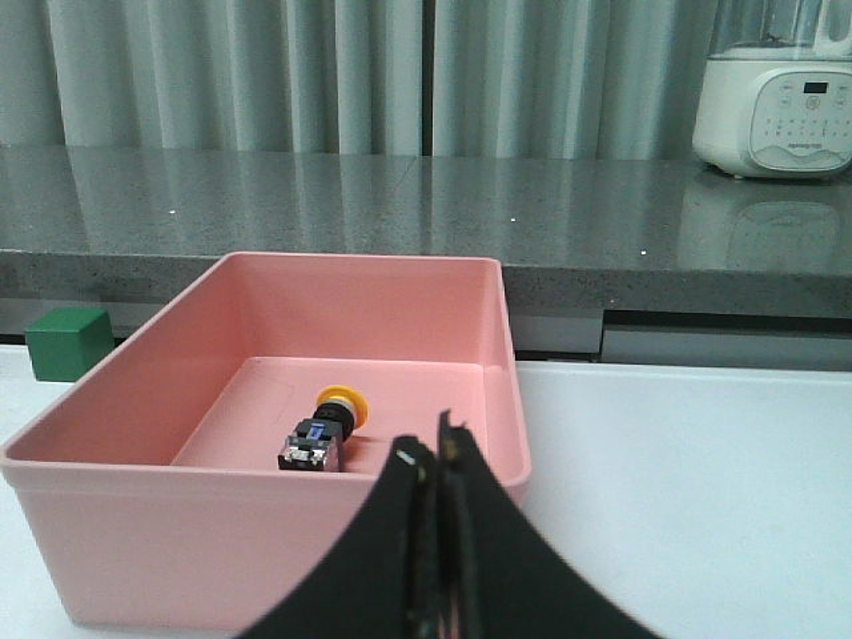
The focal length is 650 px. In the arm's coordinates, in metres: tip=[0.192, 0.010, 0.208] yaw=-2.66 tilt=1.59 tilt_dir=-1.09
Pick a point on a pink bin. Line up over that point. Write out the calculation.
Pink bin: pixel (167, 518)
Going straight down, the gripper lands: below the picture
Offset right in the picture: about -0.120 m
Offset up in the picture: about 0.146 m
Picture right, in the arm's axes = (cos(yaw), sin(yaw)) = (cos(-2.66), sin(-2.66)) = (-0.886, -0.463)
Picture up, in the arm's axes = (-sin(yaw), cos(yaw)) = (0.463, -0.886)
Move = offset right * picture right + offset up * picture up = -0.120 * (-0.886, -0.463) + 0.146 * (0.463, -0.886) = (0.174, -0.074) m
Goal = tip + move = (0.192, 0.010) + (0.174, -0.074) = (0.366, -0.064) m
Length of the move = sqrt(0.174^2 + (-0.074)^2) = 0.189 m
Lined up already (within 0.02 m)? 0.189 >= 0.02, so no
